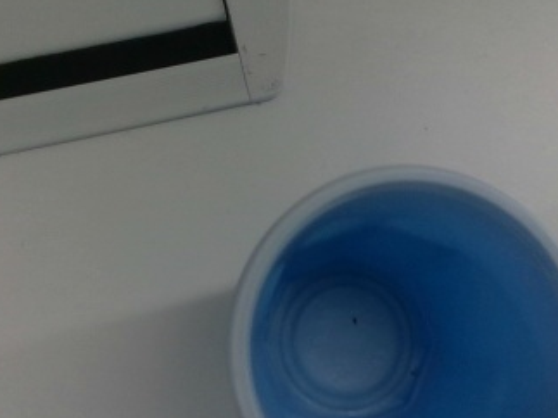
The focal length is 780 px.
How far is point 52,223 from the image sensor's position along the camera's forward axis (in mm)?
219

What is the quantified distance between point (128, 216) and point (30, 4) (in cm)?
6.4

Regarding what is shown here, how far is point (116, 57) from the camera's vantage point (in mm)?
217

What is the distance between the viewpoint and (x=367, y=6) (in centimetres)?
23.2

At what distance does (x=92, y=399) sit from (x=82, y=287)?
0.031m

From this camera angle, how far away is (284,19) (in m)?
0.221

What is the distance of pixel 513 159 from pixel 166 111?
101mm

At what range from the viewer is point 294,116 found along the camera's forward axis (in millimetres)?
228

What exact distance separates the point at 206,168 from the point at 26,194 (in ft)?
0.167

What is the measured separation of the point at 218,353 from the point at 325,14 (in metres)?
0.103

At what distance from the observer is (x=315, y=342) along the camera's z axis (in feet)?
0.694

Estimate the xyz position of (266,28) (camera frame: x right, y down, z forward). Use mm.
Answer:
(-3, -50, 220)

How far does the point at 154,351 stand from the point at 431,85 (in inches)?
4.35

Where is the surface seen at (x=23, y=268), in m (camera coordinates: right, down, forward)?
(-0.072, 0.017, 0.217)

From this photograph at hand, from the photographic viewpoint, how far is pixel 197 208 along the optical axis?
0.730ft

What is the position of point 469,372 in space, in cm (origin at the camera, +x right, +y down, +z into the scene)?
(4.8, 4.2, 20.0)

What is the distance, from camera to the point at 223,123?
226mm

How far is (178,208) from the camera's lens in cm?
22.2
